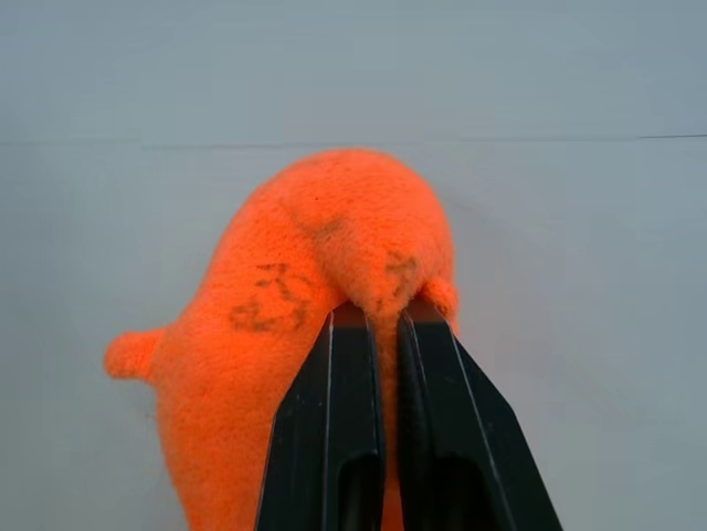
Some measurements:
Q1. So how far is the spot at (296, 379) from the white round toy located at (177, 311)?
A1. no white round toy in view

Q2. How far is the spot at (179, 481) from where the picture was taken?
A2. 3.9 in

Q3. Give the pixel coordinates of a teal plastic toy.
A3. no teal plastic toy in this image

Q4. At which pixel can you see an orange plush toy, and how far away, in inches?
A4. (322, 300), 3.9 in

Q5. how far between the spot at (363, 395) and the spot at (394, 336)
A5. 0.8 in

